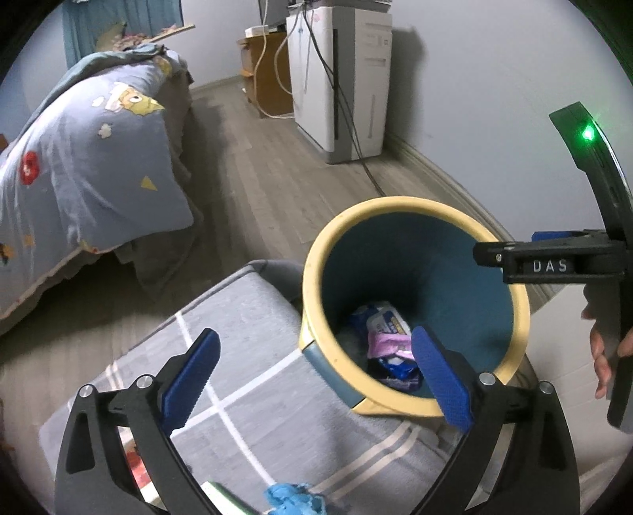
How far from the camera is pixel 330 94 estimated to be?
614 millimetres

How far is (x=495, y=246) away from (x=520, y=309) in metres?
0.13

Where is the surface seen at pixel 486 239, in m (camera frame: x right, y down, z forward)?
(0.216, -0.028, 0.255)

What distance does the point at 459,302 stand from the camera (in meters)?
0.34

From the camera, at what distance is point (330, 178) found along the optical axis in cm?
76.8

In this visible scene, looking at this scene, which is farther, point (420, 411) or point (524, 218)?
point (524, 218)

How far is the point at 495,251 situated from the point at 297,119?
1.04 m

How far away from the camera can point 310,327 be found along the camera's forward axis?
20.0cm

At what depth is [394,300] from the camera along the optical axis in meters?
0.43

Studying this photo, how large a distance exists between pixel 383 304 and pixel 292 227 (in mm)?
335

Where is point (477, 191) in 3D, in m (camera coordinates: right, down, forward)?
(0.460, -0.200, 0.566)

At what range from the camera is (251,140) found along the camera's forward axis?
3.252 ft

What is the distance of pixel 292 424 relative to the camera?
178 mm

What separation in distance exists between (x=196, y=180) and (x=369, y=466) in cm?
96.6

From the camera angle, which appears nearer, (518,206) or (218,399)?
(218,399)

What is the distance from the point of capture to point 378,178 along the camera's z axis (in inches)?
30.16

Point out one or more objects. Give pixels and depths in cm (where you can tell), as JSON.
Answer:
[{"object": "white appliance", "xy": [340, 79], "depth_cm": 57.5}, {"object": "blue cartoon duvet", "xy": [79, 178]}, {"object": "grey checked rug", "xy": [245, 357], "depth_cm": 21.6}]

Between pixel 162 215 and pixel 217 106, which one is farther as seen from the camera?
pixel 217 106
